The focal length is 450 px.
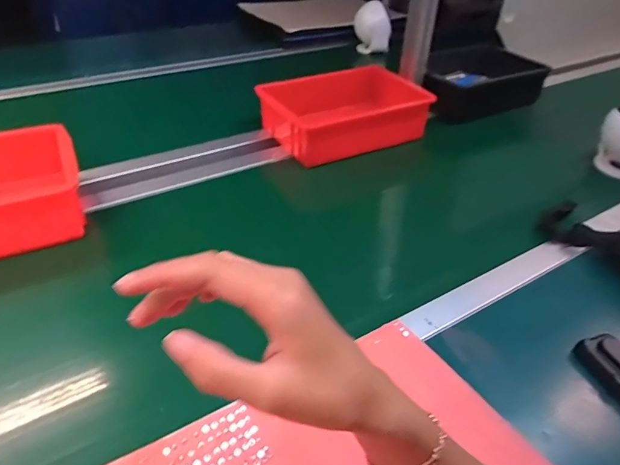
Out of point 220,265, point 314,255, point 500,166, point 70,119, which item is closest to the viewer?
point 220,265

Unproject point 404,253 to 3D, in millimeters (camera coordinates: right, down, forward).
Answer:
(262, 58, 1253)

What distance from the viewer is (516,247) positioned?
1.172 meters

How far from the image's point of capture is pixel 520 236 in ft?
3.768

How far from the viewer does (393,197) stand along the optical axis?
1.097 m

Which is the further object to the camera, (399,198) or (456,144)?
(399,198)

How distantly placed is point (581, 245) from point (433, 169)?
43.0cm

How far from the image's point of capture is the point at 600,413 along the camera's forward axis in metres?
0.451

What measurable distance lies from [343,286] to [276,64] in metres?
0.712

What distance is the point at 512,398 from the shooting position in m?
0.477

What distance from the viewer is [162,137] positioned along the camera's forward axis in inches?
67.89

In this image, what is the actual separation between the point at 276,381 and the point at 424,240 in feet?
3.491

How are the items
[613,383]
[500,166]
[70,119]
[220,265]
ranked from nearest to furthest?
[220,265] < [613,383] < [500,166] < [70,119]

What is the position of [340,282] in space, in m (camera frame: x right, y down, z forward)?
(0.089, 0.147, 1.327)

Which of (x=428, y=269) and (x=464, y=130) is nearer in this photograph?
(x=464, y=130)

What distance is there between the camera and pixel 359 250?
1.265 metres

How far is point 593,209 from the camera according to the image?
1.059 m

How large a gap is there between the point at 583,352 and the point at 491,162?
59.6 cm

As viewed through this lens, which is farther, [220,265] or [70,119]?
[70,119]

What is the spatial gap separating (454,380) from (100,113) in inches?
64.94

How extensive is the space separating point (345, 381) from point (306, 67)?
4.259 feet

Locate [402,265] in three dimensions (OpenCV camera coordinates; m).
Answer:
(0.265, 0.093, 1.284)

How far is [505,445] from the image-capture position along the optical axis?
1.338 feet
